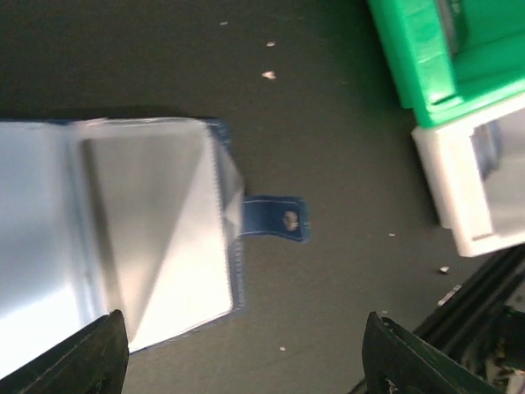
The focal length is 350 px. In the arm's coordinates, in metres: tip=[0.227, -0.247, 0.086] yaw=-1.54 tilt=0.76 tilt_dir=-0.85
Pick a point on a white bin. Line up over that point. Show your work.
White bin: at (476, 185)
Where the gripper would land: (155, 291)
Gap right in the picture ≈ 0.242 m
Gap up in the picture ≈ 0.057 m
Picture right, in the arm's axes = (cos(yaw), sin(yaw)) = (cos(-1.54), sin(-1.54)) = (0.031, -1.000)
Picture up, in the arm's axes = (-sin(yaw), cos(yaw)) = (1.000, 0.031)
Move = gap right × picture right + gap up × picture up = 0.242 × (0.031, -1.000) + 0.057 × (1.000, 0.031) = (0.065, -0.240) m
New position = tip + move = (0.227, -0.247) + (0.065, -0.240) = (0.292, -0.487) m
Distance to move = √(0.065² + (-0.240)²) = 0.249 m
Lined up to begin with (within 0.02 m)? 0.249 ≥ 0.02, so no
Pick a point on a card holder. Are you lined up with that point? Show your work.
Card holder: at (93, 238)
Where the gripper would land: (155, 291)
Gap right in the picture ≈ -0.025 m
Gap up in the picture ≈ 0.024 m
Picture right, in the arm's axes = (cos(yaw), sin(yaw)) = (cos(-1.54), sin(-1.54)) = (0.031, -1.000)
Picture up, in the arm's axes = (-sin(yaw), cos(yaw)) = (1.000, 0.031)
Move = gap right × picture right + gap up × picture up = -0.025 × (0.031, -1.000) + 0.024 × (1.000, 0.031) = (0.023, 0.026) m
New position = tip + move = (0.227, -0.247) + (0.023, 0.026) = (0.250, -0.221) m
Distance to move = √(0.023² + 0.026²) = 0.035 m
Lined up (within 0.02 m)? 0.035 ≥ 0.02, so no
